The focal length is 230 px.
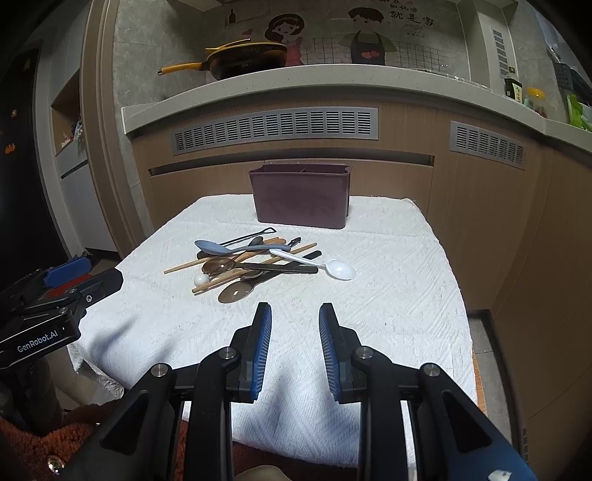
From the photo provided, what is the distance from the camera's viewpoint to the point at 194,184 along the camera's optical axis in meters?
0.646

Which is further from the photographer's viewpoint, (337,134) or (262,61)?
(262,61)

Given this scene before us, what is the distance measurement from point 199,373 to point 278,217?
0.389 metres

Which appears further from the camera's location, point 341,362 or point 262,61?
point 262,61

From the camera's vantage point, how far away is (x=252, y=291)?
0.951ft

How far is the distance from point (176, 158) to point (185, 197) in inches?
5.28

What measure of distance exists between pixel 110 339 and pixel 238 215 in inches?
14.54

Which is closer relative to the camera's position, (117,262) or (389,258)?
(389,258)

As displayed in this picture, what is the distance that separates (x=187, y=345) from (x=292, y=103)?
0.538 metres

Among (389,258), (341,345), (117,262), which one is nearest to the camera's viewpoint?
(341,345)

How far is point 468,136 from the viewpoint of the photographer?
39.6 centimetres

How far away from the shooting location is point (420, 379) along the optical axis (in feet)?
0.205

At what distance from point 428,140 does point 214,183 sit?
0.605 m

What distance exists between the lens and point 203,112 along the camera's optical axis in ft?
1.685

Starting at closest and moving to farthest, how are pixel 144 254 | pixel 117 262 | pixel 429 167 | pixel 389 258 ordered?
pixel 389 258, pixel 144 254, pixel 429 167, pixel 117 262

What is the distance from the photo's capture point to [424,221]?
0.413 metres

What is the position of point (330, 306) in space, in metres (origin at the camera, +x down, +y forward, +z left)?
(0.030, 0.118, -0.019)

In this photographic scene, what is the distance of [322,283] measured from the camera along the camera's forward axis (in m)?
0.294

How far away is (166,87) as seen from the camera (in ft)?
2.192

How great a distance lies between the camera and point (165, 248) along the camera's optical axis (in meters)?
0.401

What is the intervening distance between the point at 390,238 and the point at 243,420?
348mm

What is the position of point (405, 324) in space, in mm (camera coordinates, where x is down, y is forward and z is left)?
(81, 221, -122)

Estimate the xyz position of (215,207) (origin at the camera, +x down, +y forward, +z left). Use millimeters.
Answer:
(-111, 554, 203)
